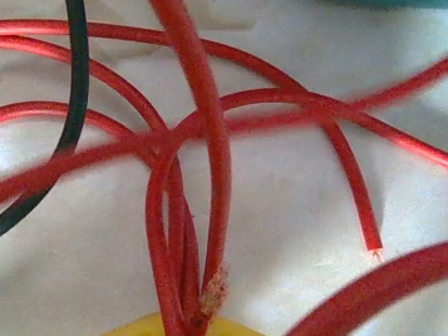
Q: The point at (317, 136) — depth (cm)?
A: 11.7cm
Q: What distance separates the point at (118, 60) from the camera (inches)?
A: 4.5in
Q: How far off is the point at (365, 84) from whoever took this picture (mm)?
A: 123mm
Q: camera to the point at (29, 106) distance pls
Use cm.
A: 10.4cm
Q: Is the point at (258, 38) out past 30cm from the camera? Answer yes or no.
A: no
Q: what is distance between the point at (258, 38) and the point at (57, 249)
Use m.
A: 0.068m
